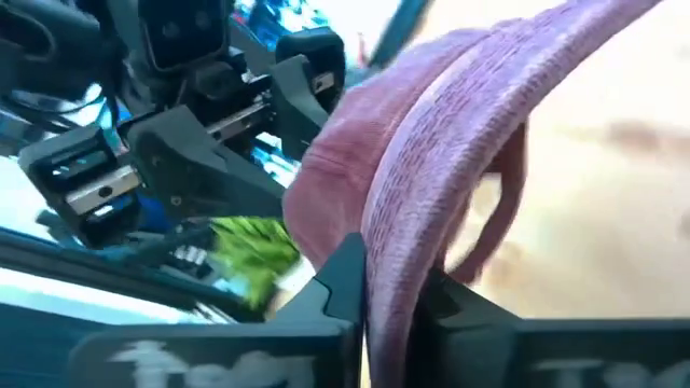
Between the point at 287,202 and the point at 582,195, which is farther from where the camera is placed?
the point at 582,195

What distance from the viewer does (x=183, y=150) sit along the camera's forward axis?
143 mm

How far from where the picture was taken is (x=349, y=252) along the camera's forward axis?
0.290ft

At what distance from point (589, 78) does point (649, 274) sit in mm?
166

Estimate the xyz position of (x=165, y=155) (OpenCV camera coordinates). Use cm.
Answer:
(-7.4, -1.6, 14.5)

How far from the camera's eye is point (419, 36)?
53.6cm

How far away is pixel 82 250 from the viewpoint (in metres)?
0.44

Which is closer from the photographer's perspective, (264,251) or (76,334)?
(264,251)

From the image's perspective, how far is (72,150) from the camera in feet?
0.50

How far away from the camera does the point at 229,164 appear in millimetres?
143

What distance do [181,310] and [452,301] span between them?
1.770 ft

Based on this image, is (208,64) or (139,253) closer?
(208,64)

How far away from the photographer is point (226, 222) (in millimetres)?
403

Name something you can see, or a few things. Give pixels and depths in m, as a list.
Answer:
- stitched brim (399, 248): 0.072 m

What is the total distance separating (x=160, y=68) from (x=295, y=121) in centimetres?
7.3

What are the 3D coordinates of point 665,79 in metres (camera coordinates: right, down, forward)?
(0.225, -0.081, 0.243)

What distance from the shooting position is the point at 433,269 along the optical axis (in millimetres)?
77

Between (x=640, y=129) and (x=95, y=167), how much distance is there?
0.33 meters
